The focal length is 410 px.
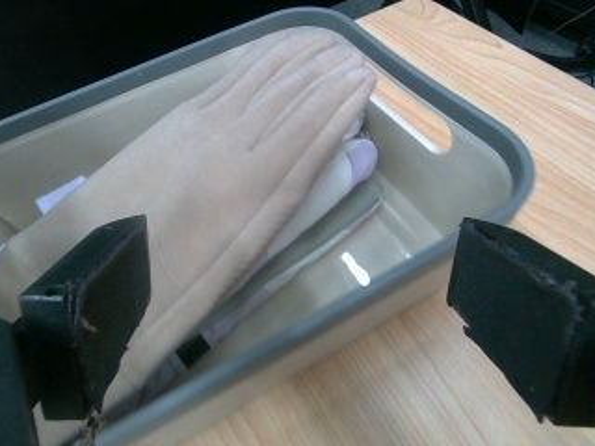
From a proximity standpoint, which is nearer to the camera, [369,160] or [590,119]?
[369,160]

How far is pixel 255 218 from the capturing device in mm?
186

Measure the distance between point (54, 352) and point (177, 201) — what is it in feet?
0.43

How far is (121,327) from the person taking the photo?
0.08 metres

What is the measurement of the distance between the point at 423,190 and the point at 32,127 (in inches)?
9.41

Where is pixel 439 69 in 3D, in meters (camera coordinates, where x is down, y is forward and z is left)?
(-0.134, 0.364, -0.123)

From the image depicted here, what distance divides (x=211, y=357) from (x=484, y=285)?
17.4cm

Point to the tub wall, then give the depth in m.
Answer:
(424, 270), 0.164 m

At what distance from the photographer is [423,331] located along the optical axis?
23.1cm

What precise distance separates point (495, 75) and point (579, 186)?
124 mm

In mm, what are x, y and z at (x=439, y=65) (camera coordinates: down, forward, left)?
(-139, 368, -124)

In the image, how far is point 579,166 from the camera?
0.30 m

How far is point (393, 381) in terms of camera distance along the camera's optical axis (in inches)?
8.52

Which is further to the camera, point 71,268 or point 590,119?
point 590,119

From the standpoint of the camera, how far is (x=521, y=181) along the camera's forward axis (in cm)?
17.9

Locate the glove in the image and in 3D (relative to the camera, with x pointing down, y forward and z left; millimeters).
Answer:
(238, 175), at (-22, 188, 28)

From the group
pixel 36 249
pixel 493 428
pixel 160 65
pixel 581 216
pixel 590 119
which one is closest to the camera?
pixel 36 249

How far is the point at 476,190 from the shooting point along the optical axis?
21.7 centimetres

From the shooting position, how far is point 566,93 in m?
0.34
